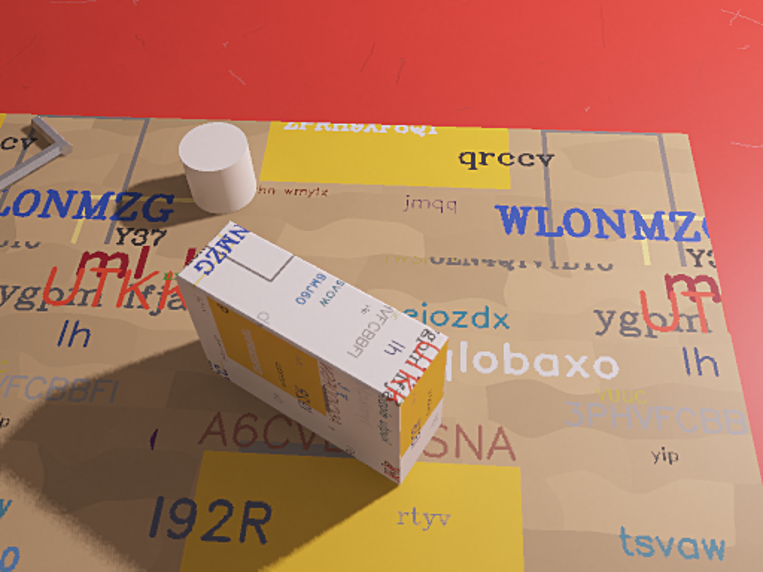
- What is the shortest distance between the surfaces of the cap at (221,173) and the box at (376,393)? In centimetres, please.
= 5
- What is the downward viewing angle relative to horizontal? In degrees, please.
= 55
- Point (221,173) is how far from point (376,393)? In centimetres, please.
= 13
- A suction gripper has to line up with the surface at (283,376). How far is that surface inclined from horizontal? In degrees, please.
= 90
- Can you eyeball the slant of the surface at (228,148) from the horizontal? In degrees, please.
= 0
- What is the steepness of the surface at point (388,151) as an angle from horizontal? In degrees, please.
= 0
